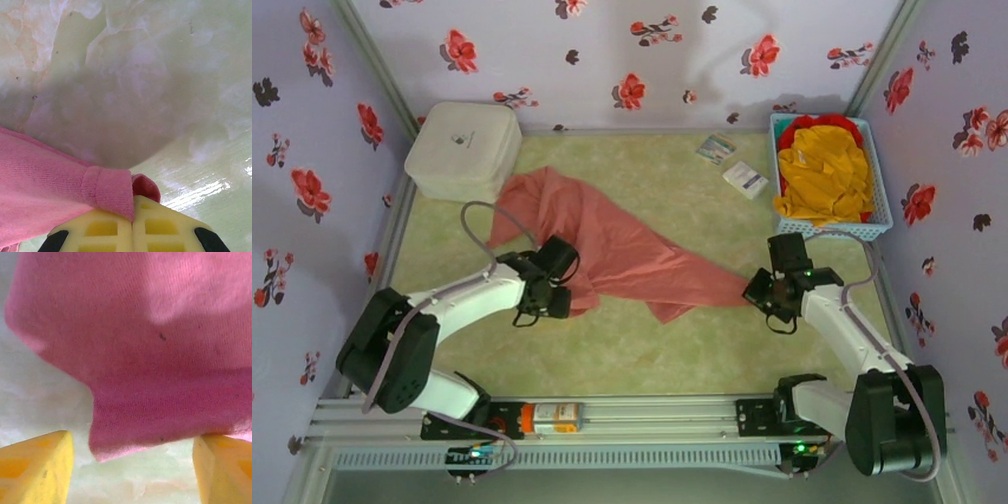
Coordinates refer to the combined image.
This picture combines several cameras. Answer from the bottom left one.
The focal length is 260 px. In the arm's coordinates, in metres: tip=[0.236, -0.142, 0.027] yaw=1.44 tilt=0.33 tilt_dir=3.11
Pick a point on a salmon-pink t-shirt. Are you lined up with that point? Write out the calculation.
Salmon-pink t-shirt: pixel (194, 322)
Going straight down, the gripper lands at: (132, 423)
Offset right in the picture: about 0.023 m
Offset up in the picture: about 0.039 m
Picture right, in the arm's axes = (cos(yaw), sin(yaw)) = (cos(1.44), sin(1.44)) = (0.130, 0.991)
Picture up, in the arm's axes = (-sin(yaw), cos(yaw)) = (-0.991, 0.130)
Move = offset right * picture right + offset up * picture up = 0.023 * (0.130, 0.991) + 0.039 * (-0.991, 0.130) = (-0.036, 0.028) m
New position = tip + move = (0.236, -0.142) + (-0.036, 0.028) = (0.200, -0.114) m
Length of the move = sqrt((-0.036)^2 + 0.028^2) = 0.046 m
Lined up (within 0.02 m)? 0.046 >= 0.02, so no
